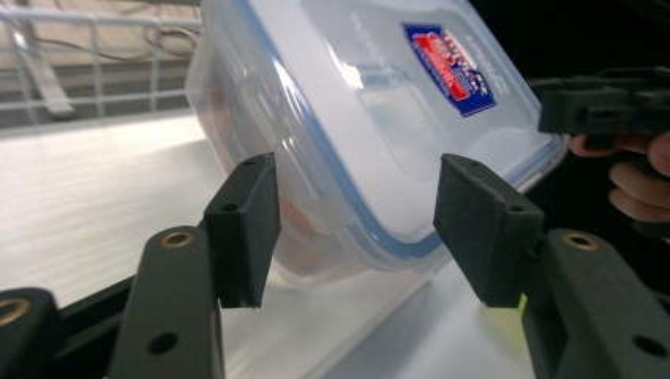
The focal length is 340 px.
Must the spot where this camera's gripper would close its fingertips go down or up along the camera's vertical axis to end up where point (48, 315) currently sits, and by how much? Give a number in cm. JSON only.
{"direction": "down", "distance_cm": 2.0}

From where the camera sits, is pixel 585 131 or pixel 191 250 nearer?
pixel 191 250

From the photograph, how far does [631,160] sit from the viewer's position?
0.777 ft

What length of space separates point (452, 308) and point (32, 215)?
467mm

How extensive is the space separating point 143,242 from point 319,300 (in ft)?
0.61

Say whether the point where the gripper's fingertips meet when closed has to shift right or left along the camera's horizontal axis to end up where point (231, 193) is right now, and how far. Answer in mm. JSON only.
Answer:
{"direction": "left", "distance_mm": 37}

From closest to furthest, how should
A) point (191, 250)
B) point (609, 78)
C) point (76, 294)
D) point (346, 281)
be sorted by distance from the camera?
point (191, 250)
point (609, 78)
point (76, 294)
point (346, 281)

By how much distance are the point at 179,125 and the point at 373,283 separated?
13.12 inches

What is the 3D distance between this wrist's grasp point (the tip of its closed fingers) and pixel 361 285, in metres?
0.30

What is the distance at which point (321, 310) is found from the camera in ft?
1.15

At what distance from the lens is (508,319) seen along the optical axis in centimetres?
46.1

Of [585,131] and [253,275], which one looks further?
[585,131]

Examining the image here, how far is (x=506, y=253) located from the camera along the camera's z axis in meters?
0.08

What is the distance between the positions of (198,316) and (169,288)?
0.41 inches

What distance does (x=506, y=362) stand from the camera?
1.356 feet

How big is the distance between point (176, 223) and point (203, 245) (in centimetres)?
32.3

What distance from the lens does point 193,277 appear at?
64 mm

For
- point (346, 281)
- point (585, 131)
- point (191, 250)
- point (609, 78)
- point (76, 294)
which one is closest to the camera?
point (191, 250)

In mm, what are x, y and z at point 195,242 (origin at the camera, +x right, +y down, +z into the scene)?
(-31, 12, 75)

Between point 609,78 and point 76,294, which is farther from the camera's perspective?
point 76,294

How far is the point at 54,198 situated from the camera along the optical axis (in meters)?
0.34

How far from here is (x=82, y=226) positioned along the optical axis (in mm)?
328

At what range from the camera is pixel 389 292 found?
39.7 centimetres

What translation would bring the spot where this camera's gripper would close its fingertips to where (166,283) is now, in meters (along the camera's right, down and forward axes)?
(-0.041, 0.015, -0.049)

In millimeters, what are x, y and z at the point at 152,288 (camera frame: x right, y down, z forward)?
(-33, 18, 61)

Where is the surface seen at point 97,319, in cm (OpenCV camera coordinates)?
(-4.9, 2.7, 7.0)

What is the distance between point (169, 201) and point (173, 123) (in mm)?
141
